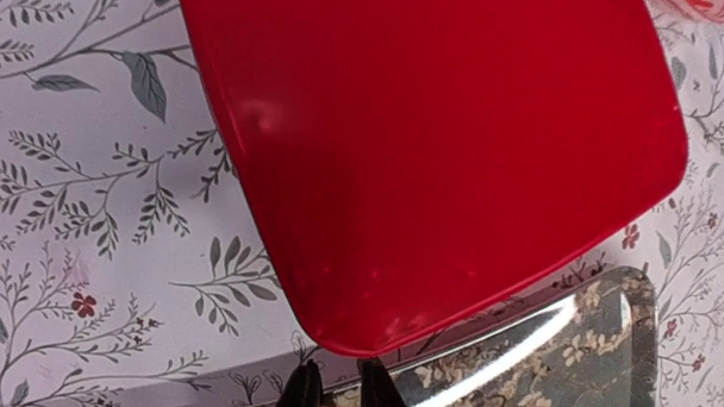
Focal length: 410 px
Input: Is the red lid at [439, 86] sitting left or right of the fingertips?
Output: right
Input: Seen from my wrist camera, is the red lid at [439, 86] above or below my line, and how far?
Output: 0.060 m up
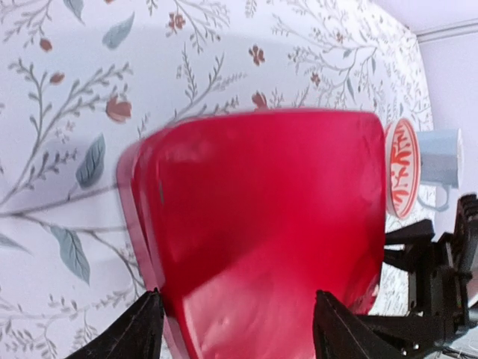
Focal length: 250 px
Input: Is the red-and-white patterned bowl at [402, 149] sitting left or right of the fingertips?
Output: right
